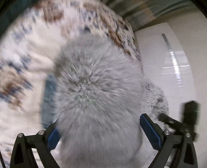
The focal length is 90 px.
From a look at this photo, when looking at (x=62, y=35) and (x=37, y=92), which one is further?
(x=62, y=35)

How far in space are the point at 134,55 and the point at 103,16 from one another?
0.431m

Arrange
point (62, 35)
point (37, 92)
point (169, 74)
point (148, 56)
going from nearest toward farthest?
point (37, 92), point (62, 35), point (169, 74), point (148, 56)

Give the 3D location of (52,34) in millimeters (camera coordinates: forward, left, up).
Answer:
(343, 269, 267)

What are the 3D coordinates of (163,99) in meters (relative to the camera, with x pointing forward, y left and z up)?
(0.195, -0.165, -0.039)

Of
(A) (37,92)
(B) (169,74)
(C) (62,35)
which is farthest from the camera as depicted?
(B) (169,74)

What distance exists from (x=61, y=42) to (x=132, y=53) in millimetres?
557

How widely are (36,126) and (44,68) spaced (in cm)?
23.2

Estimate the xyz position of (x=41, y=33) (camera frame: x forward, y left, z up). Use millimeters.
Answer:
(304, 317, 265)

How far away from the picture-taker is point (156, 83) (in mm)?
651

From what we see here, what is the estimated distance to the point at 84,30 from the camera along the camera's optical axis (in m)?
0.459

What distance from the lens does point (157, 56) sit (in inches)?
26.80

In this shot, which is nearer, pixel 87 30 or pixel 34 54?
pixel 34 54

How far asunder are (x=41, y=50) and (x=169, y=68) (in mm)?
887

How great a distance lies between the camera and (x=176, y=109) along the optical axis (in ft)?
1.543

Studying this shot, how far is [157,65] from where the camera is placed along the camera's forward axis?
0.673 metres

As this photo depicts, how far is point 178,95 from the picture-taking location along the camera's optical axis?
48.3 cm

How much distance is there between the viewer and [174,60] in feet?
1.814

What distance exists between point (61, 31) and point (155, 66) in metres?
0.776

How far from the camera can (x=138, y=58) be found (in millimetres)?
745

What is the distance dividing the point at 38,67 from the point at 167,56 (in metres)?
0.923

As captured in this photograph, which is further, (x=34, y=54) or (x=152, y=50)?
(x=152, y=50)

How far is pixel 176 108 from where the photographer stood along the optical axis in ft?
1.538
